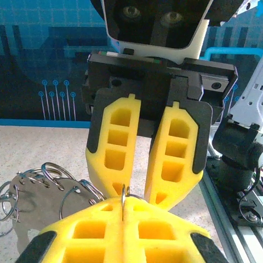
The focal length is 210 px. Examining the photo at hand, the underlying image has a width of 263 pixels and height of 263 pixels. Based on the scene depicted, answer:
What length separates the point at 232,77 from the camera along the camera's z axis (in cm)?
14.0

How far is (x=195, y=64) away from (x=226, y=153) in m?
0.307

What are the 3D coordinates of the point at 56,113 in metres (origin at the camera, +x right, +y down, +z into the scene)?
(-0.262, -0.062, 0.734)

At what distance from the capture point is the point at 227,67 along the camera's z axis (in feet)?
0.458

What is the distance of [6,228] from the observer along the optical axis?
348 millimetres

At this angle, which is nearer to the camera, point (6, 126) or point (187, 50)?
point (187, 50)

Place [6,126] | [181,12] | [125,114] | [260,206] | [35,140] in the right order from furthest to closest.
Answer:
[6,126] > [35,140] > [260,206] > [125,114] > [181,12]

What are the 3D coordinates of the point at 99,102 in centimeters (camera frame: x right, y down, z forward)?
(-1.8, -1.6, 11.9)

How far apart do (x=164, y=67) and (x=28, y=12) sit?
2.082 feet

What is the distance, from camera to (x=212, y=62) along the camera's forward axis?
14.1cm

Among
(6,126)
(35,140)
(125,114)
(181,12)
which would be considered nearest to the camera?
(181,12)

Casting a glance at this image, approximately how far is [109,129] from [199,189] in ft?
1.274

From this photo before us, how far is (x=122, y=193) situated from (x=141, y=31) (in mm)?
81

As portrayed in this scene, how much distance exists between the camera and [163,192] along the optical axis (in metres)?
0.108

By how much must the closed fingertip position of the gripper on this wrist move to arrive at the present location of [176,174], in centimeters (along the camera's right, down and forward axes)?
(2.8, -1.1, 2.4)

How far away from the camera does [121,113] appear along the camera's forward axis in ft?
0.394

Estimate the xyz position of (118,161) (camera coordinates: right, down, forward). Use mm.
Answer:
(-7, 17, 116)

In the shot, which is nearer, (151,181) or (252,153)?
(151,181)

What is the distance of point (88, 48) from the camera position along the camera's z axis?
2.077 feet

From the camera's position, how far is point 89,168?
0.114 m

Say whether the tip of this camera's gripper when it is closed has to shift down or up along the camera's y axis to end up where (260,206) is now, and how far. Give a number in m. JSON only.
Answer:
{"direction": "down", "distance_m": 0.105}

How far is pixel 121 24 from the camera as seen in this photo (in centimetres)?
10.7

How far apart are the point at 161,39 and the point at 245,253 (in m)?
0.357

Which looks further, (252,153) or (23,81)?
(23,81)

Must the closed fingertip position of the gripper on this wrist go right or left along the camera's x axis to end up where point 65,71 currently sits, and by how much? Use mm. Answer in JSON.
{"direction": "left", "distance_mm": 207}

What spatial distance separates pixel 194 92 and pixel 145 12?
5.1cm

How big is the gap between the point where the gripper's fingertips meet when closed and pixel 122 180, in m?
0.018
